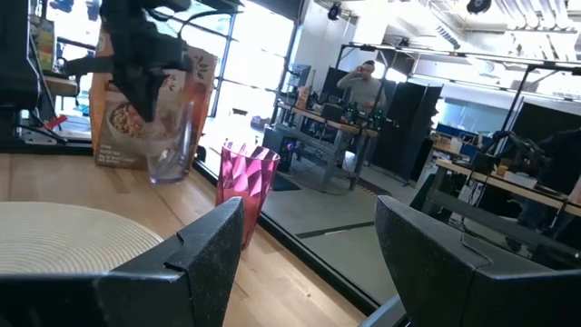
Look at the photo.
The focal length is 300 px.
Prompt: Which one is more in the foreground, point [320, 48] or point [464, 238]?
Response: Point [464, 238].

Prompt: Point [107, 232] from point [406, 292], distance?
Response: 42.3 cm.

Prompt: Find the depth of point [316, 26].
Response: 511.2 cm.

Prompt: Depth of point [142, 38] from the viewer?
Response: 41.0 cm.

